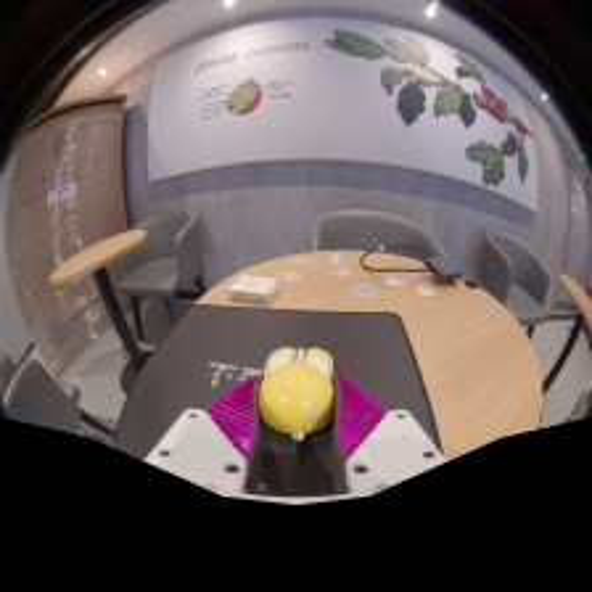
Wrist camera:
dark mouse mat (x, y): (212, 368)
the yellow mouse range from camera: 12.6cm
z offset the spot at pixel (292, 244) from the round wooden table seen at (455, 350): 122.3cm
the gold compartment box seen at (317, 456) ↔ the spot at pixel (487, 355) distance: not in frame
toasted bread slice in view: no
